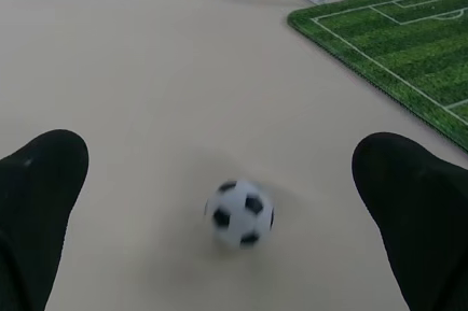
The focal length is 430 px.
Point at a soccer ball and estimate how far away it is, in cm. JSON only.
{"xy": [241, 213], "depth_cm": 13.7}
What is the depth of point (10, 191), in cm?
6.9
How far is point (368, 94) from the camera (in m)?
0.22
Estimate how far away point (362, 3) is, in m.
0.30
